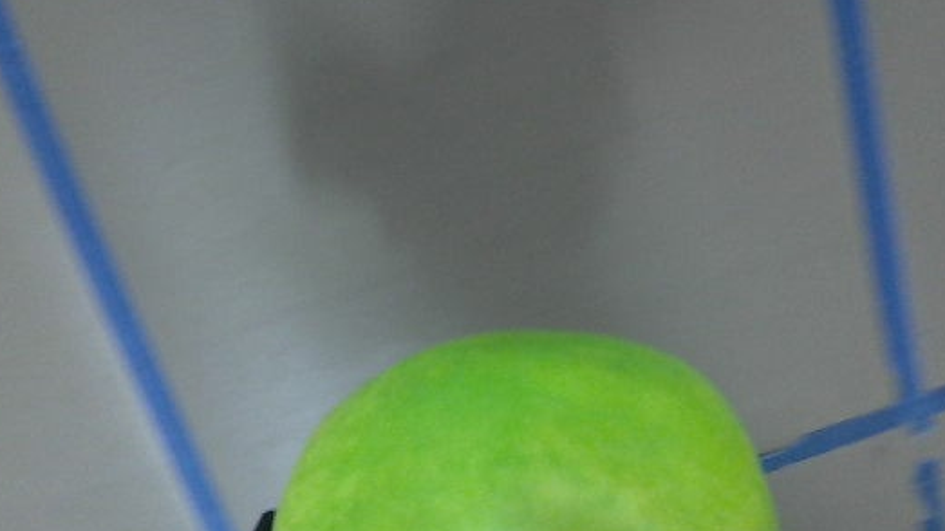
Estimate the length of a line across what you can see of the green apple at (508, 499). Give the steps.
Actual span ≈ 7.2 cm
Edges: (284, 499), (770, 499)
Span in pixels = 770 - 284 = 486 px
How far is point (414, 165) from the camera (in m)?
0.259
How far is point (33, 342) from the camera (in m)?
0.267
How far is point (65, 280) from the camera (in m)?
0.263
